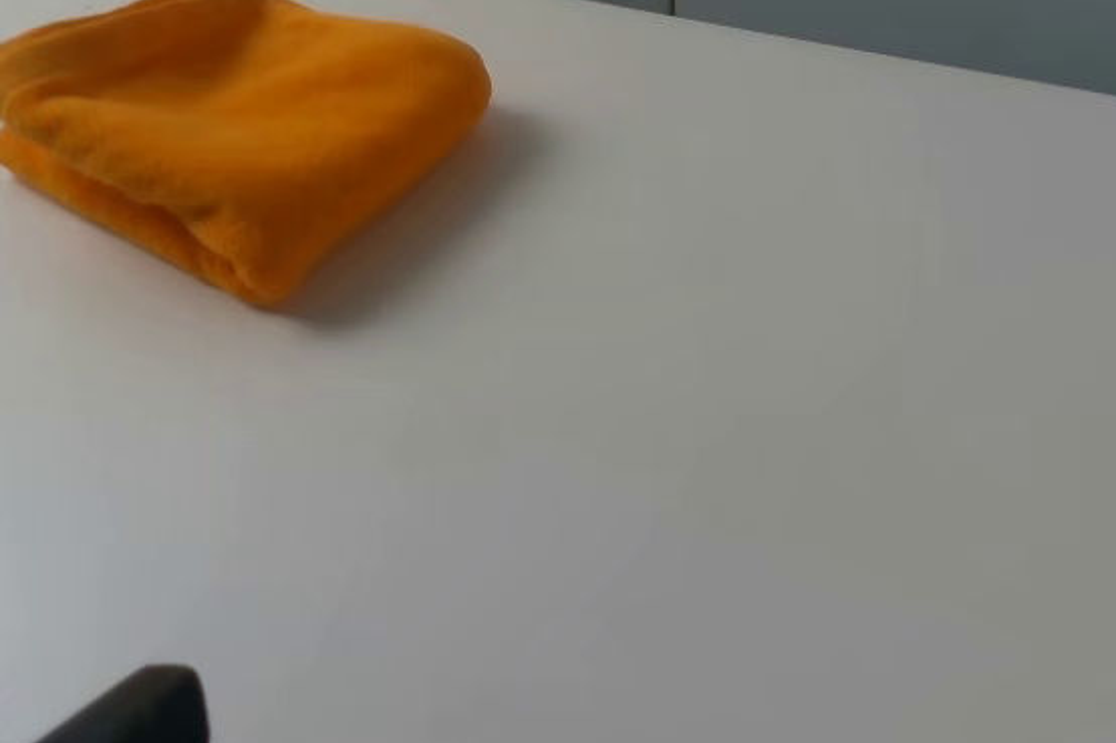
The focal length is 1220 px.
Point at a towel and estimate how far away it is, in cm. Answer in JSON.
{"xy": [186, 79], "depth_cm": 53.7}
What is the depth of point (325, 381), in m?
0.461
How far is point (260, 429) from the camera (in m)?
0.446
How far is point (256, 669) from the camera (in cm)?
38.5
